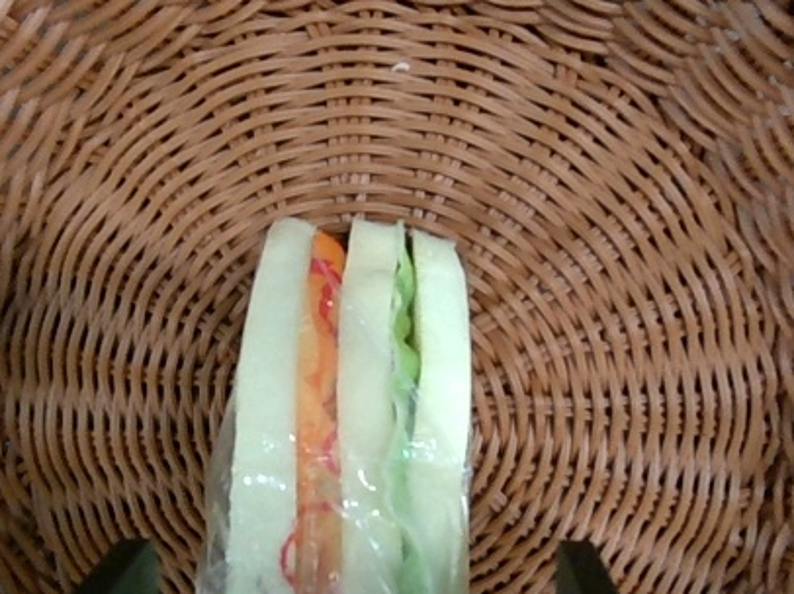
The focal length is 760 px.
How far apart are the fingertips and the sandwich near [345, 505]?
It measures 2.5 centimetres.
